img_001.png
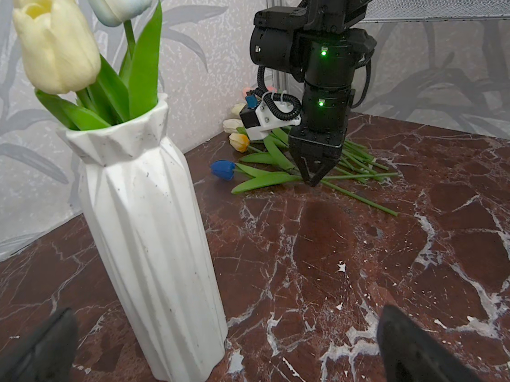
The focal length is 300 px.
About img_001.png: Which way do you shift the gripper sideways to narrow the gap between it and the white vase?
left
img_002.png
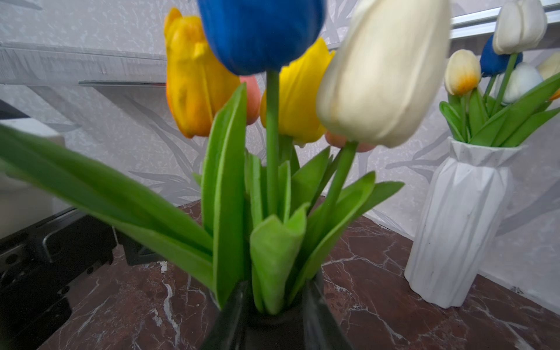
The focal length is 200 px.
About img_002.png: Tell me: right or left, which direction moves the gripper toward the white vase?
right
